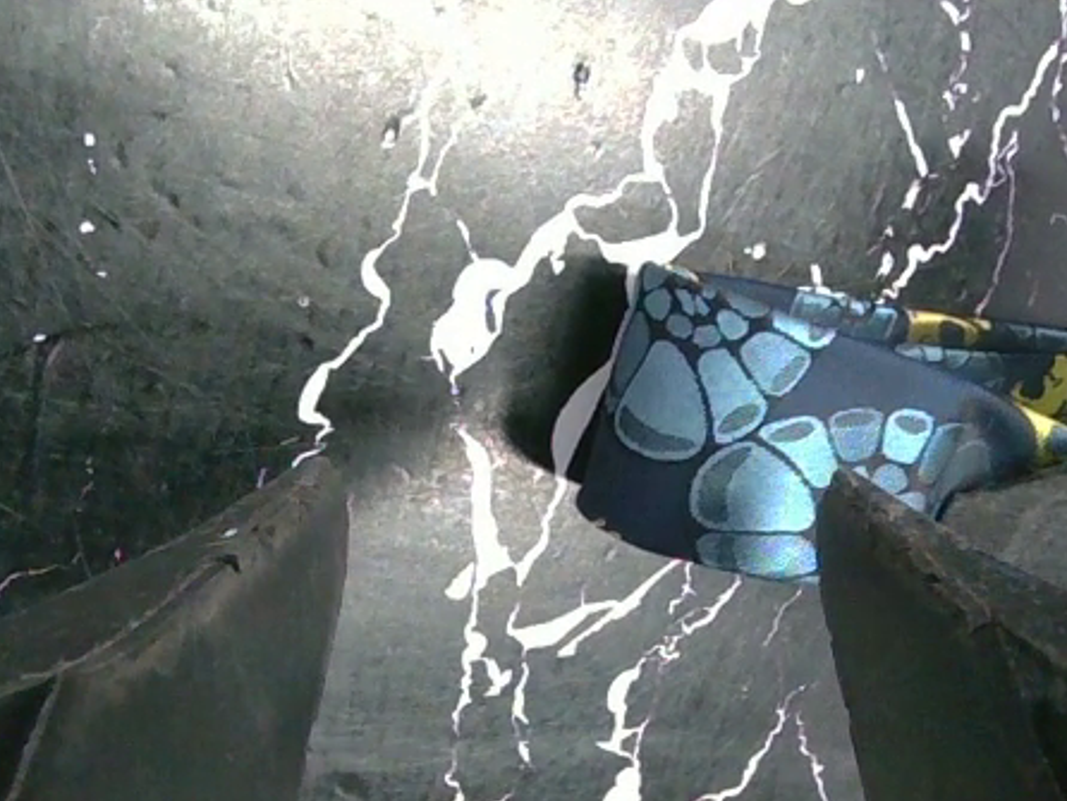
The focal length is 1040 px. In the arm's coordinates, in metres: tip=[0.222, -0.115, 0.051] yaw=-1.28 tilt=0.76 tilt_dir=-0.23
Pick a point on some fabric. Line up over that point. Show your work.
Fabric: pixel (785, 386)
Spot straight below the gripper: (487, 420)
Offset right in the image ~ 0.037 m
Offset up in the image ~ 0.011 m
Image right, in the arm's axes = (cos(yaw), sin(yaw)) = (cos(-1.28), sin(-1.28)) = (0.287, -0.958)
Image up, in the arm's axes = (-sin(yaw), cos(yaw)) = (0.958, 0.287)
Move = offset right * image right + offset up * image up = 0.037 * (0.287, -0.958) + 0.011 * (0.958, 0.287) = (0.021, -0.032) m
New position = tip + move = (0.222, -0.115) + (0.021, -0.032) = (0.243, -0.147) m
Distance to move = sqrt(0.021**2 + (-0.032)**2) = 0.038 m
Already lined up (within 0.02 m)? 0.038 >= 0.02, so no
